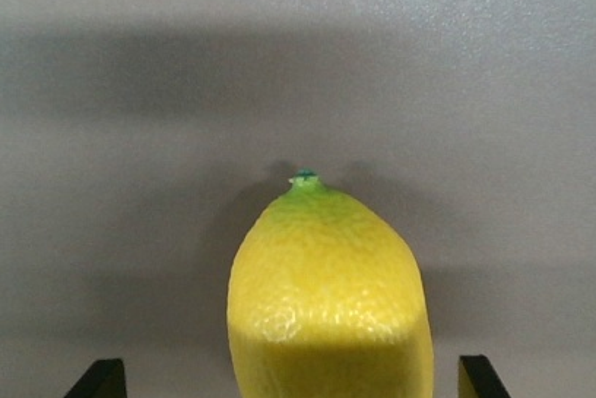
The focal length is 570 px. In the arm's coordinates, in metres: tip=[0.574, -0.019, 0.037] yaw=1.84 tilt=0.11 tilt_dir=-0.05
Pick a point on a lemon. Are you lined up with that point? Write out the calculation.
Lemon: at (325, 327)
Spot straight below the gripper: (293, 365)
Error right in the picture ≈ 0.010 m
Error up in the picture ≈ 0.021 m
Picture right, in the arm's axes = (cos(yaw), sin(yaw)) = (cos(1.84), sin(1.84)) = (-0.266, 0.964)
Picture up, in the arm's axes = (-sin(yaw), cos(yaw)) = (-0.964, -0.266)
Move = error right × picture right + error up × picture up = 0.010 × (-0.266, 0.964) + 0.021 × (-0.964, -0.266) = (-0.023, 0.004) m
New position = tip + move = (0.574, -0.019) + (-0.023, 0.004) = (0.551, -0.015) m
Length of the move = √((-0.023)² + 0.004²) = 0.023 m
Lined up (within 0.02 m)? 0.023 ≥ 0.02, so no
